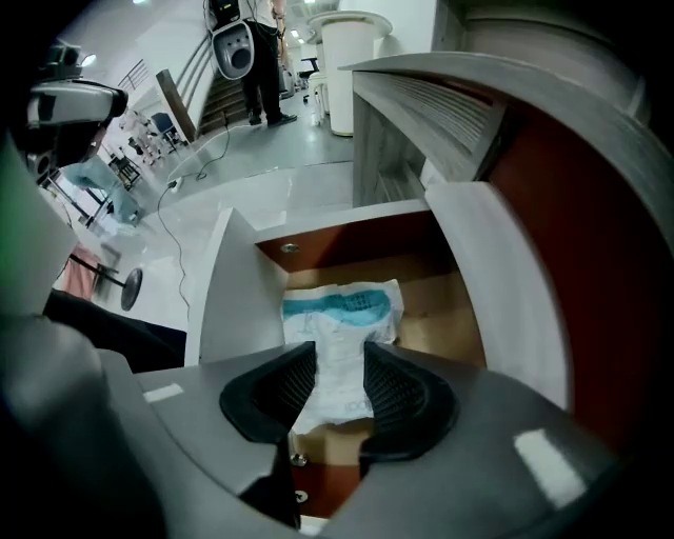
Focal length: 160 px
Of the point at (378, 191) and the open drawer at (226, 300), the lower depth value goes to the open drawer at (226, 300).
